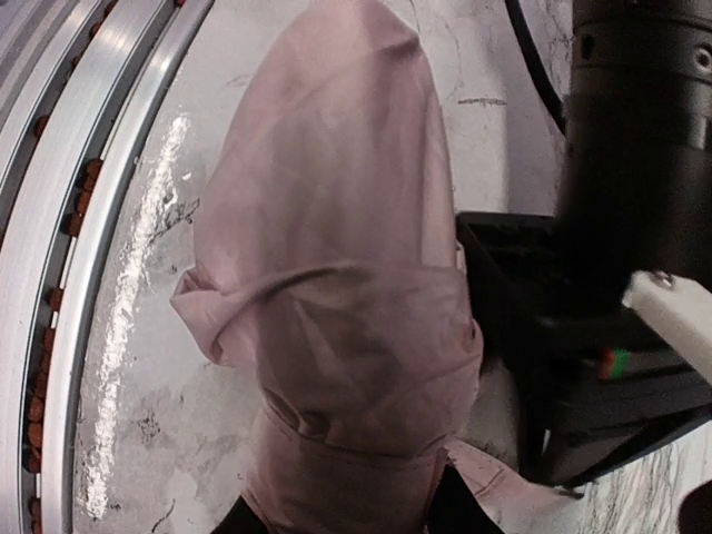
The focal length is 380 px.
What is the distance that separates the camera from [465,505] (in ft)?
0.204

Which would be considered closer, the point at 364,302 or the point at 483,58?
the point at 364,302

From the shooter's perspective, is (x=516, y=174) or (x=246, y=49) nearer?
(x=246, y=49)

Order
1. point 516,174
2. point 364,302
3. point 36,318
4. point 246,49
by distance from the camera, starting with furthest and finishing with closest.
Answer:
point 516,174
point 246,49
point 36,318
point 364,302

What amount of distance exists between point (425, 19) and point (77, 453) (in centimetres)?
20.0

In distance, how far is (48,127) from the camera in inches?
3.69

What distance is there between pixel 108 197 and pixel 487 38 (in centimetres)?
16.4

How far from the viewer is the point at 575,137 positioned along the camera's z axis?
0.075m

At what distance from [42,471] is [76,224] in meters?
0.079

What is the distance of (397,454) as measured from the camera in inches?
2.55

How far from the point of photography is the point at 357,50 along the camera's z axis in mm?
69

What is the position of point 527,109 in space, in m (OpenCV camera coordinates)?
(0.079, -0.067, 0.145)

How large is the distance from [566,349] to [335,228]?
0.045 m

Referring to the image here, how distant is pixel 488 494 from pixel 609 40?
0.141 metres

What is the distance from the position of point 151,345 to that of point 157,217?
0.118ft

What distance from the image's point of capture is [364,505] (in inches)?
2.49

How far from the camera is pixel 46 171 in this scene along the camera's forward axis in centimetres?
9.3

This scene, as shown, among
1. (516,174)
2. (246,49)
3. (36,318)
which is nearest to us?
(36,318)

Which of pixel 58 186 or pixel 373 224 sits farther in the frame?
pixel 58 186

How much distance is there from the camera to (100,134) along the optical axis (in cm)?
9.9

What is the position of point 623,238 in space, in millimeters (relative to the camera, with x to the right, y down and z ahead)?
(56, -5, 64)

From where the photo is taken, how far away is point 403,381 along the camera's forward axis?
66 mm

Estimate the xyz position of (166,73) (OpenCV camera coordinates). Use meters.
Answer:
(-0.059, -0.062, 0.105)
